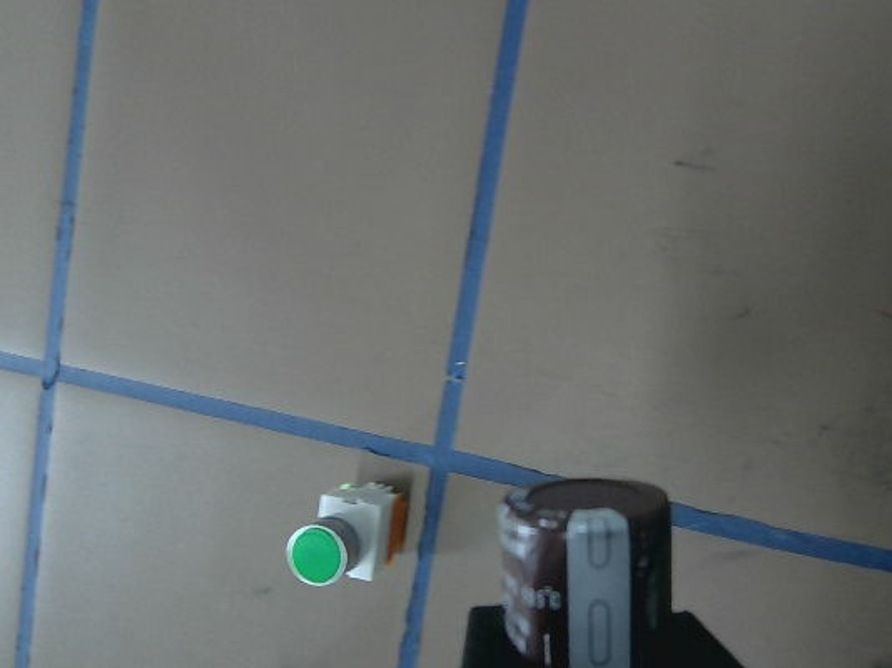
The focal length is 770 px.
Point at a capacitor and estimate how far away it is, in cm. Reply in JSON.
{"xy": [585, 541], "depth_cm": 12.1}
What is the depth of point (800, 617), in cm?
34.4
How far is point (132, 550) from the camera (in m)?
0.431
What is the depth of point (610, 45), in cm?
34.8
